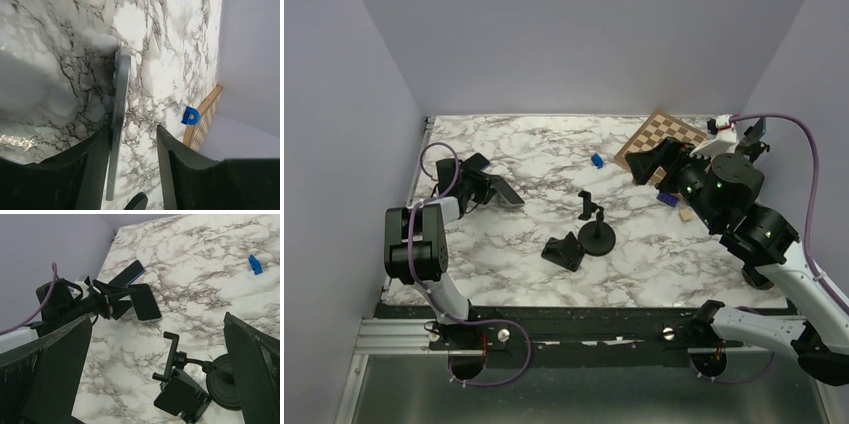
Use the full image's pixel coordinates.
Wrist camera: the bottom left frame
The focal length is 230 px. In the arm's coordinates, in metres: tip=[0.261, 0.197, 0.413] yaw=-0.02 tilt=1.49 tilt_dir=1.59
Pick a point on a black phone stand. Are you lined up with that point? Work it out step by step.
Black phone stand: at (224, 381)
Going straight down, the gripper lands at: (267, 404)
Offset right in the image ≈ -0.073 m
Offset up in the image ≈ 0.049 m
Image right, in the arm's axes = (cos(yaw), sin(yaw)) = (cos(-0.02), sin(-0.02)) = (1.000, -0.020)
Image up, in the arm's axes = (-sin(yaw), cos(yaw)) = (0.020, 1.000)
Move = offset right × image right + offset up × image up = -0.073 × (1.000, -0.020) + 0.049 × (0.020, 1.000) = (-0.072, 0.050) m
Goal = tip + move = (0.261, 0.197) + (-0.072, 0.050) = (0.189, 0.247) m
Distance to move = √((-0.072)² + 0.050²) = 0.088 m
Lined up (within 0.02 m)? 0.088 ≥ 0.02, so no
